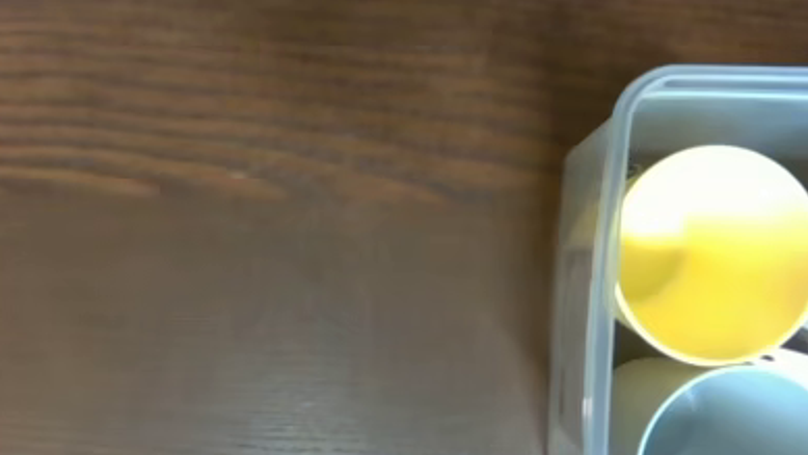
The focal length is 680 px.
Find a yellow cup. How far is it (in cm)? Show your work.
Position in the image: (721, 275)
Endpoints: (721, 146), (721, 364)
Span in the image = 364 - 146 = 218 px
True span ~ 7.6 cm
Distance = focal length * true span / span in the image = 680 * 7.6 / 218 = 23.7 cm
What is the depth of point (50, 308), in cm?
32.1
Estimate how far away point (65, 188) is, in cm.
31.8
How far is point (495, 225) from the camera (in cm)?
32.0
